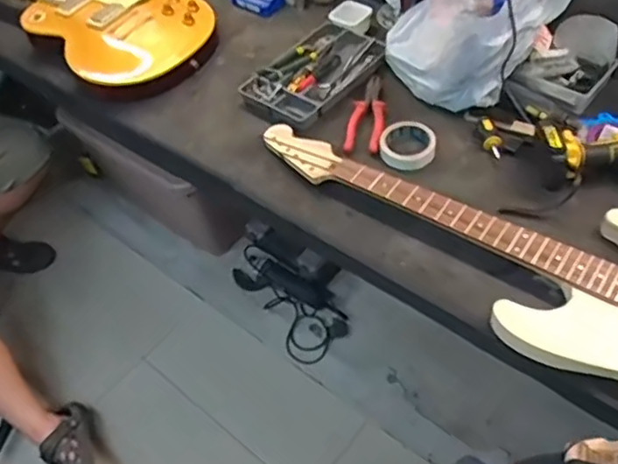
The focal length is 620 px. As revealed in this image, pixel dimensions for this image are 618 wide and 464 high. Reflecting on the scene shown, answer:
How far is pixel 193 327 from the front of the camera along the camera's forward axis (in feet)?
5.817

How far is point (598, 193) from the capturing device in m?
0.926

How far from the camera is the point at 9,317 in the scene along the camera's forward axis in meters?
1.882

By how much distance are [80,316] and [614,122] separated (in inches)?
57.16

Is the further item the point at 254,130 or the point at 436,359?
the point at 436,359

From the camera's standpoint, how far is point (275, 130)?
3.723 ft

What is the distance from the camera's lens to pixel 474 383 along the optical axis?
5.062 feet

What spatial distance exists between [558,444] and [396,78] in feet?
3.036

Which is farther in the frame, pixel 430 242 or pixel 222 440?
pixel 222 440

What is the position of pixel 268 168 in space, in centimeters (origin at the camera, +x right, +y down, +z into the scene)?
(-7.1, -11.1, 108.6)

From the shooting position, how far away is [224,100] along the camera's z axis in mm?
1240

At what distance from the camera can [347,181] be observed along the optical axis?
1.009 meters

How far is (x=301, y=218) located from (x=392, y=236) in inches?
5.99

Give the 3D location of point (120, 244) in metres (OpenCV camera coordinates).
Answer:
(-0.603, 0.041, 1.988)

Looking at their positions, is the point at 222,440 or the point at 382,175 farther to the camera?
the point at 222,440

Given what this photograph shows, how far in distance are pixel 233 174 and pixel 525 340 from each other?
1.811ft

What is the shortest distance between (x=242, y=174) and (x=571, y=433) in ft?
3.259

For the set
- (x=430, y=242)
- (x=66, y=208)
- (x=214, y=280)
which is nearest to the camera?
(x=430, y=242)

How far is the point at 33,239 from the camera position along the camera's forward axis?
195.7 centimetres

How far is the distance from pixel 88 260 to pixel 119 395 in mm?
482

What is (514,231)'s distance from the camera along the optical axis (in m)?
0.893

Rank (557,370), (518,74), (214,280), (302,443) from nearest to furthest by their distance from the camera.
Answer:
(557,370) < (518,74) < (302,443) < (214,280)

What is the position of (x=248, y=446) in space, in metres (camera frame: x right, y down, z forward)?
(-0.153, 0.537, 1.558)
